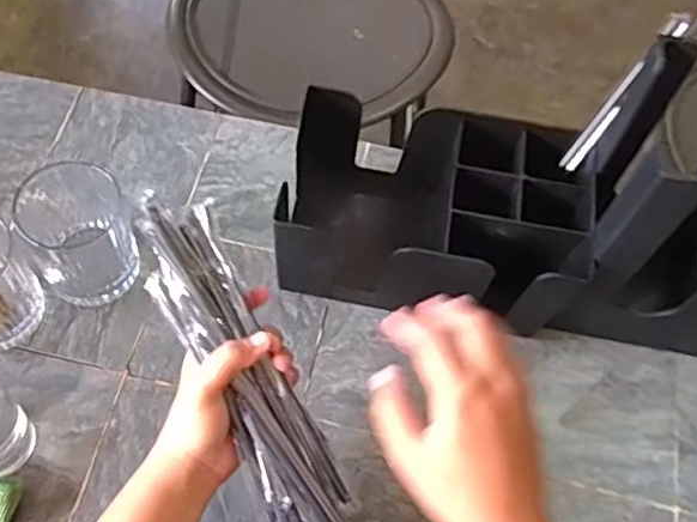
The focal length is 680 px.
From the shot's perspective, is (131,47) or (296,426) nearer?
(296,426)

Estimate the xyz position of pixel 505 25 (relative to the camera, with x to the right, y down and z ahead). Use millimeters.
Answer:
(507, -773, 2553)

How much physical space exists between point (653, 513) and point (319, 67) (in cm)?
113.0

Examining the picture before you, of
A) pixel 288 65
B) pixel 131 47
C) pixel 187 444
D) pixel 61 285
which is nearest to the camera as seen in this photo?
pixel 187 444

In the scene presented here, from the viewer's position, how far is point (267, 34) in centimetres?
145.7

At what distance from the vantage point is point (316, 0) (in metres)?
1.403

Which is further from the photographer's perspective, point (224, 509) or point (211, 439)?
point (224, 509)

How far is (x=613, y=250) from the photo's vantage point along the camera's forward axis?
51.0 centimetres

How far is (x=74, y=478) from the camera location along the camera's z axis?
48.6 cm

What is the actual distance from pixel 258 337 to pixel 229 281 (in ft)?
0.127

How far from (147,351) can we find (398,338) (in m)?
0.253

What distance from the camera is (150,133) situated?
0.696 meters

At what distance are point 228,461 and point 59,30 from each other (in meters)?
2.075

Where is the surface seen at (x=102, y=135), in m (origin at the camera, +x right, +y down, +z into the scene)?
(-0.252, -0.124, 0.687)

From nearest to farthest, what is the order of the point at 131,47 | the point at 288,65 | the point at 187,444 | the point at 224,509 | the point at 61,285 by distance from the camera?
1. the point at 187,444
2. the point at 224,509
3. the point at 61,285
4. the point at 288,65
5. the point at 131,47

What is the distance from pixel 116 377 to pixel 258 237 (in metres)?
0.185

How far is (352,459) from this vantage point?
0.521 metres

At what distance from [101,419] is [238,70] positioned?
112.4 centimetres

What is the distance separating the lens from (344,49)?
1431 millimetres

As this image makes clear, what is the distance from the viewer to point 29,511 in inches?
18.31

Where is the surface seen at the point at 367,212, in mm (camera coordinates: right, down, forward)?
(12, -41, 651)

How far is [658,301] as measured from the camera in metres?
0.633

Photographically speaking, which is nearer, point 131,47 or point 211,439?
point 211,439
